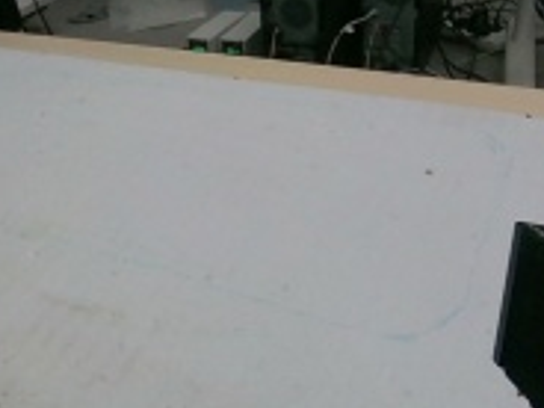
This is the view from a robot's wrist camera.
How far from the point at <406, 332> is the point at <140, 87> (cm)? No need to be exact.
About 30 centimeters apart.
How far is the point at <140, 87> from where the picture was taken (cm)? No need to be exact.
Maybe 49 centimeters.
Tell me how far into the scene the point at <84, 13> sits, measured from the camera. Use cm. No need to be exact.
Maybe 257 centimeters.
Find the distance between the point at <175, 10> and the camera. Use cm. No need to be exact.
The point at <175, 10> sits about 247 centimeters away.
